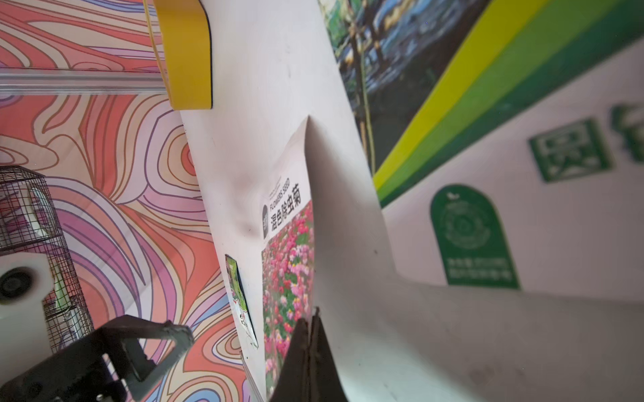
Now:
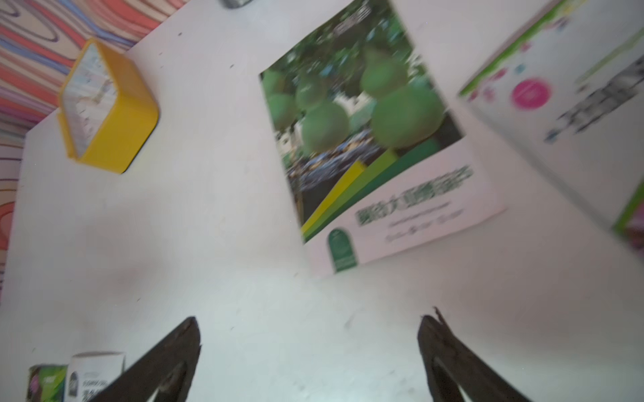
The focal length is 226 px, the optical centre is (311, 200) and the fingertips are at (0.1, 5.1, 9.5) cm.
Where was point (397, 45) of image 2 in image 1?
out of view
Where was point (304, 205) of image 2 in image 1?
[374, 131]
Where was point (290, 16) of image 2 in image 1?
out of view
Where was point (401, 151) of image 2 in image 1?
out of view
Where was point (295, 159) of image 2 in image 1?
[352, 16]
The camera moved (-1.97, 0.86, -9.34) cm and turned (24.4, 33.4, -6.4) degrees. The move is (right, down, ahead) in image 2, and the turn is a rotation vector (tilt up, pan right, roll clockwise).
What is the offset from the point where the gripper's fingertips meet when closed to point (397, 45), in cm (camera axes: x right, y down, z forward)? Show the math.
In image 1: out of view, so can't triangulate
Depth by eye ≈ 16.5 cm
Right of the camera ≈ 6.3 cm
Down from the camera ≈ -10.7 cm
From the fingertips = (right, down, depth) - fingertips = (6.3, -10.7, 16.5) - (0.1, 5.1, 9.5) = (6.2, -15.8, 7.0) cm
Is that point where the fingertips would close? no
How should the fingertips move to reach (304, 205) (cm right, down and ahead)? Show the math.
In image 1: (374, 131)
Lens distortion: small
Without the rotation = (374, 131) rotated by (-24.4, -33.4, 6.4) degrees = (238, 232)
Shift in x = 238 - 304 = -66 px
Pixels from centre = 238 - 311 = -73 px
Depth = (focal length * move right - pixels from centre * move ahead) / shift = (226 * (-1.97) - (-73) * (-9.34)) / (-66) = (-445.22 - 681.82) / (-66) = -1127.04 / (-66) = 17.1 cm
Right of the camera = (x - centre x) * depth / focal length = (304 - 311) * 17.1 / 226 = -0.5 cm
Down from the camera = (y - centre y) * depth / focal length = (205 - 200) * 17.1 / 226 = 0.4 cm
From the fingertips = (right, down, depth) - fingertips = (-0.5, 0.4, 17.1) - (0.1, 5.1, 9.5) = (-0.6, -4.7, 7.6) cm
Is that point where the fingertips would close? no
